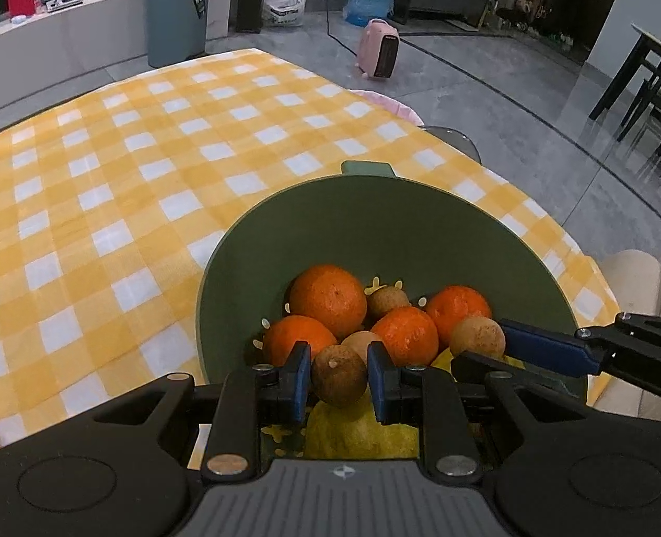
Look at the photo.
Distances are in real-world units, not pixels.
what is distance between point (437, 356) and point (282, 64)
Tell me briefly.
Straight-line distance, point (437, 356) to point (282, 64): 0.469 m.

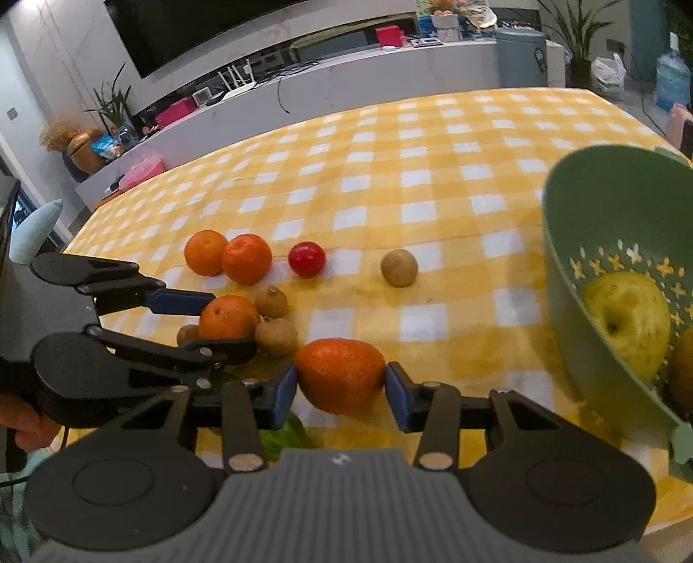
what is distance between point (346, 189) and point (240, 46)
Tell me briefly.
Straight-line distance, point (346, 189) to point (240, 46): 1.840 m.

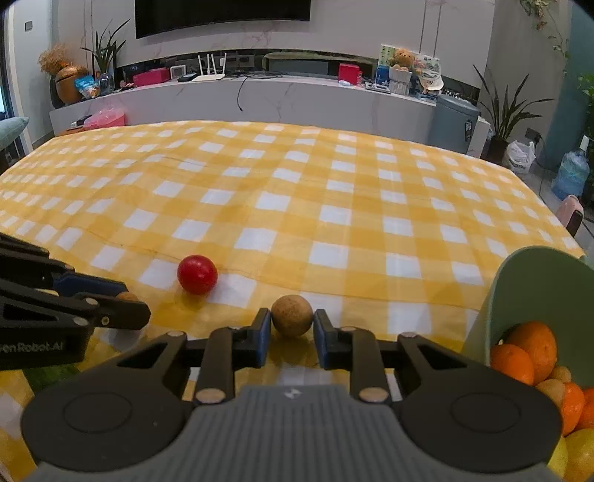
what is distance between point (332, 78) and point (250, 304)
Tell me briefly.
Straight-line distance, point (332, 78) to point (250, 304): 1.813 m.

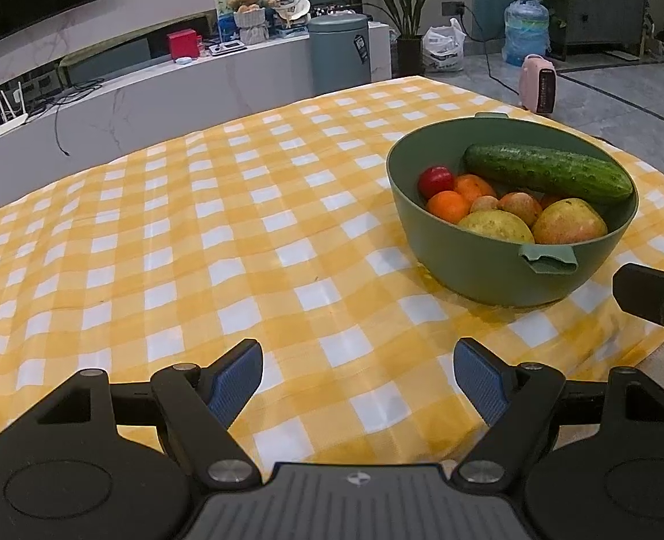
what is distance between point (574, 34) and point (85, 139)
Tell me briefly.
Straight-line distance, point (574, 34) to point (85, 139): 2.912 m.

